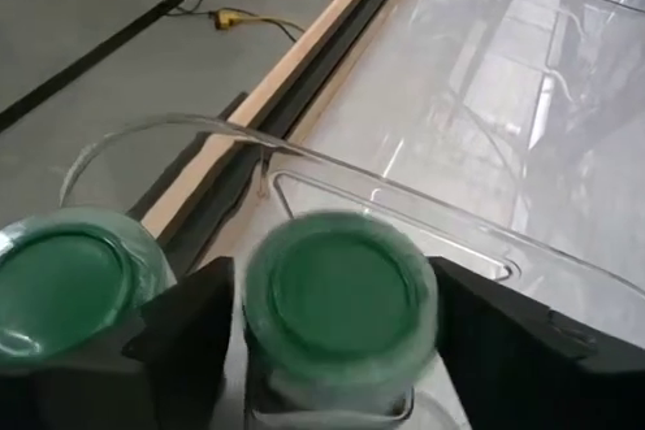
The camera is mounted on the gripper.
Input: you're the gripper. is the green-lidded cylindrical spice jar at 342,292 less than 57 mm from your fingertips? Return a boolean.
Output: True
